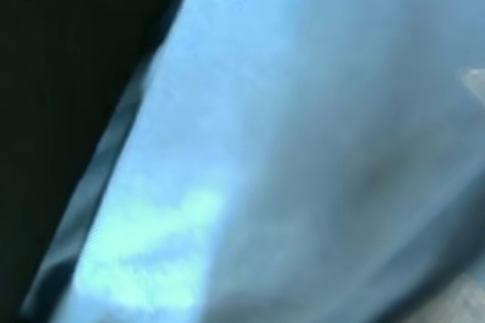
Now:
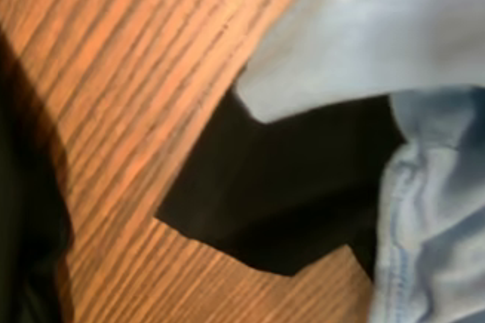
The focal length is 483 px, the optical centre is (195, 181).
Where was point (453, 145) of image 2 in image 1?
out of view
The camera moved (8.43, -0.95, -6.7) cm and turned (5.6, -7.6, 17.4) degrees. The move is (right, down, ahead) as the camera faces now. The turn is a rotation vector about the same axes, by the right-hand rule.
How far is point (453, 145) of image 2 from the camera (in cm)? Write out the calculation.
Same point in image 1: out of view, so can't triangulate
Estimated depth ≈ 12.6 cm
